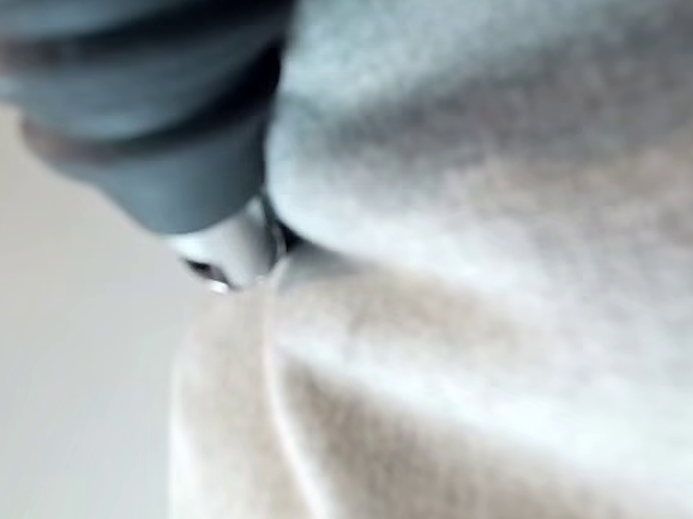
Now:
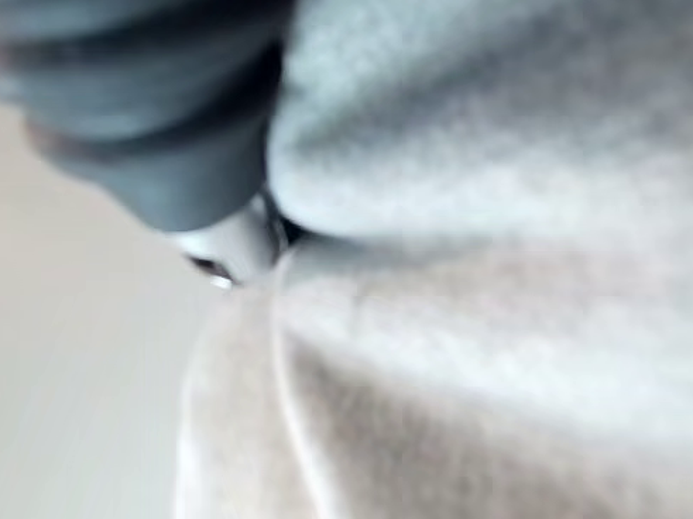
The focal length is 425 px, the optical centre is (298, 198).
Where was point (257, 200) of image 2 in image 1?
moved
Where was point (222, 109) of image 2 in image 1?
on the gripper
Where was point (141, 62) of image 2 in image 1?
on the gripper
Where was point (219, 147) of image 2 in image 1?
on the gripper
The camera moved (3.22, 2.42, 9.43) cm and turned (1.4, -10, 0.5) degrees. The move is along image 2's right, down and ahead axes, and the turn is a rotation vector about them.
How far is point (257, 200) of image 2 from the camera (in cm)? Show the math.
Same point in image 1: it moved, so can't triangulate
Depth ≈ 8.2 cm
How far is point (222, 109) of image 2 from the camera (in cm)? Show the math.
Same point in image 1: it moves with the camera, so can't triangulate
Depth ≈ 6.6 cm
